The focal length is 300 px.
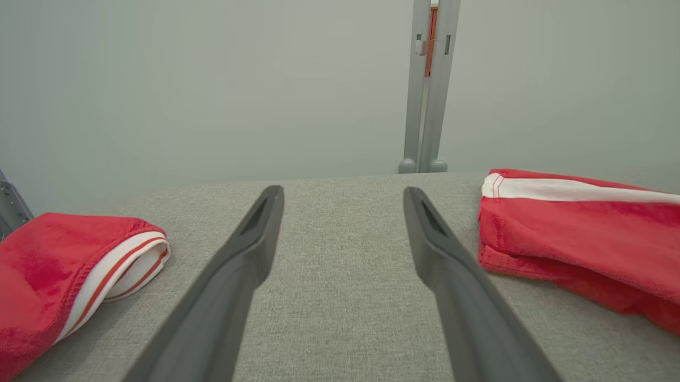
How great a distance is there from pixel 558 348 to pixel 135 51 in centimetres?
73.5

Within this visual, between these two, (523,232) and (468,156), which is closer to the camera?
(523,232)

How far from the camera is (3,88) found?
0.571m

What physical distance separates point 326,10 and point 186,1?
25.2 cm

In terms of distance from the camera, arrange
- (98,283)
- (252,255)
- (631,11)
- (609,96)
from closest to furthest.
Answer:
(252,255) → (98,283) → (631,11) → (609,96)

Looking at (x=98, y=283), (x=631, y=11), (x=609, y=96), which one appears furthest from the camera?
(x=609, y=96)

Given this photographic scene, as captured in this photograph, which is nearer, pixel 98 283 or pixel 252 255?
pixel 252 255

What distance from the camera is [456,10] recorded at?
52.1cm

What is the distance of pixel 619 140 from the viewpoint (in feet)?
2.148

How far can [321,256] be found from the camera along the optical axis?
0.249 metres

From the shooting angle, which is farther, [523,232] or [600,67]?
[600,67]

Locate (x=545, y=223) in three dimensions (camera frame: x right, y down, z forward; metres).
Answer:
(0.160, 0.025, 0.233)

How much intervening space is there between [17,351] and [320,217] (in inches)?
8.70

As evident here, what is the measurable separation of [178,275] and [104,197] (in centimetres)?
65.8

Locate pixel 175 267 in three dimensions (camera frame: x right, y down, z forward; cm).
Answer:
(-13.7, 6.4, 24.8)

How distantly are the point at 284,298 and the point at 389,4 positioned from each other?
1.733 ft

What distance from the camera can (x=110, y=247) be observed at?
212mm

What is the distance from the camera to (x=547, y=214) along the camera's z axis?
0.251 m

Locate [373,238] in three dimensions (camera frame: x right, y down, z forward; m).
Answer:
(0.030, 0.042, 0.264)

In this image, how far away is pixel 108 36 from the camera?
0.532 meters

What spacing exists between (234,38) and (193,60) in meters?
0.094

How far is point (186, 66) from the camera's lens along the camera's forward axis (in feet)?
1.861

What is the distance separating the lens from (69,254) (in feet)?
0.649
